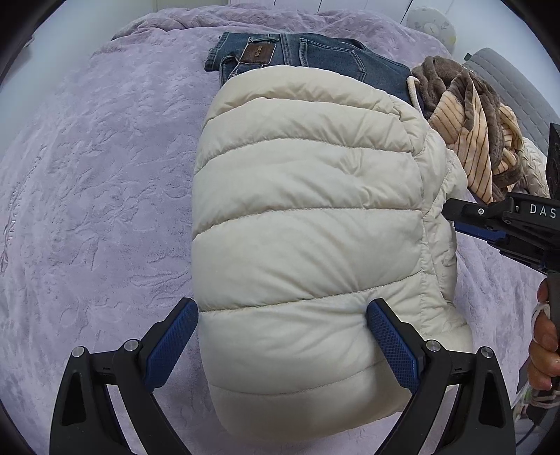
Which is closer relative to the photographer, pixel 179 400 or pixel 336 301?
pixel 336 301

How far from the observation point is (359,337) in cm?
9.7

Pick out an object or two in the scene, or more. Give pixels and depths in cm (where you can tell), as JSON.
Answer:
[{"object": "cream puffer jacket", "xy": [308, 217], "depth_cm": 10.0}, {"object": "striped fleece garment", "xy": [469, 140]}, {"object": "folded jeans", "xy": [308, 60], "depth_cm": 28.5}, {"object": "lilac bedspread", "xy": [98, 196], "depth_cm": 17.8}]

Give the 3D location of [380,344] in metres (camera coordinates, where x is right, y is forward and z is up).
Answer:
(0.048, 0.088, -0.052)

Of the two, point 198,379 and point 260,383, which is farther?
point 198,379

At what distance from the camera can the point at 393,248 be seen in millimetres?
108

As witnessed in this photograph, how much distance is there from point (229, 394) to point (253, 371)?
2.7 centimetres

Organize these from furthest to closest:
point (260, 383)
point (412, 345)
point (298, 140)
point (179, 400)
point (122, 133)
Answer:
1. point (122, 133)
2. point (179, 400)
3. point (298, 140)
4. point (260, 383)
5. point (412, 345)

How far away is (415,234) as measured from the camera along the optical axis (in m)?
0.115

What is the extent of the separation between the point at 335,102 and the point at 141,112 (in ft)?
0.957

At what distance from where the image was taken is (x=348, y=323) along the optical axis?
98 mm

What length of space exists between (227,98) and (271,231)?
0.340 feet

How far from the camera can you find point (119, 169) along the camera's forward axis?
0.194 meters

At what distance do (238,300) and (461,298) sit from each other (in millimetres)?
273

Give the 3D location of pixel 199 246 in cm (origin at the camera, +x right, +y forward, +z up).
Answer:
(-4.5, 11.1, -0.4)

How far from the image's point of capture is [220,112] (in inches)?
4.96

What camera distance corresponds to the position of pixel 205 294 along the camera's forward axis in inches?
4.08

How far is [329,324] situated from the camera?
0.310ft
